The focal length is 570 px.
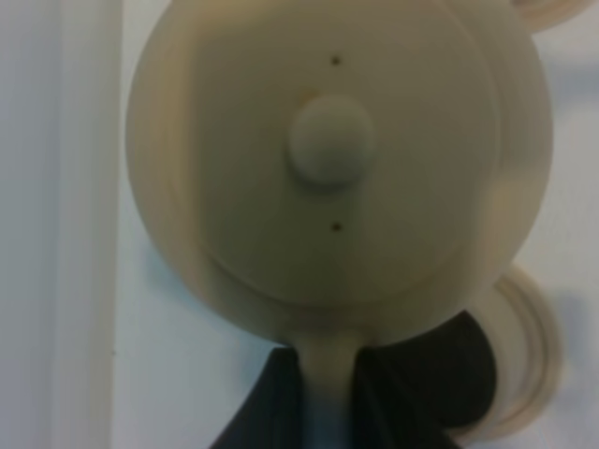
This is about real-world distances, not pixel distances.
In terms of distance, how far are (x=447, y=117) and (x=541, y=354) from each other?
0.438 ft

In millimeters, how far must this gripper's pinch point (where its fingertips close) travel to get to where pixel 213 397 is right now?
176

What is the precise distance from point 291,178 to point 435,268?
3.3 centimetres

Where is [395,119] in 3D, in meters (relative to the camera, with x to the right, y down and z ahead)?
(0.017, -0.020, 0.104)

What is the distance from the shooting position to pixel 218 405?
283 mm

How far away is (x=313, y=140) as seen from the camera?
0.103 metres

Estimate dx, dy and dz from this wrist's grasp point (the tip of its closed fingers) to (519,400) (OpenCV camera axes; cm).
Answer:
(7.4, 3.2, 8.4)

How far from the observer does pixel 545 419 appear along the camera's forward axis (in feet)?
0.683

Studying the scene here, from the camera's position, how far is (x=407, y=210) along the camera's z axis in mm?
107

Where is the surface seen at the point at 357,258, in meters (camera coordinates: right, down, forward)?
(0.010, 0.006, 0.108)

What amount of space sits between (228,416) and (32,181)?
155 millimetres

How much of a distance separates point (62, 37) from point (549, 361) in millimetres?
279

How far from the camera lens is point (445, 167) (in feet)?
0.350

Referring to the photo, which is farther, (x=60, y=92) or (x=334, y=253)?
(x=60, y=92)

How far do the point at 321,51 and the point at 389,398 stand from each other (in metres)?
0.062

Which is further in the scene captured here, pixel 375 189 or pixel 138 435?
pixel 138 435

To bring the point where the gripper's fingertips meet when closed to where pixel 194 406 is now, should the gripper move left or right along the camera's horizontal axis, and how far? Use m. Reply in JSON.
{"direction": "left", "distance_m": 0.060}

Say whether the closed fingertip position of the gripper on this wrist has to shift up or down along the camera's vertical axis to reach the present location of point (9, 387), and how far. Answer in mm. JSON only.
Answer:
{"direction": "down", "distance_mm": 54}

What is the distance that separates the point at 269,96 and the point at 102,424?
0.279 metres

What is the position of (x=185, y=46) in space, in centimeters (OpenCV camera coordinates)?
(-2.3, -3.5, 10.8)

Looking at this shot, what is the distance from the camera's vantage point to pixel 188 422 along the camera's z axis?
0.293 m

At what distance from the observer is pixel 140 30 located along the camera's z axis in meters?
0.296

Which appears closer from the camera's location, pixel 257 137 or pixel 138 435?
pixel 257 137

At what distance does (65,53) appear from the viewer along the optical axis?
0.303 m

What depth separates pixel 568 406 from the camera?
0.669 ft
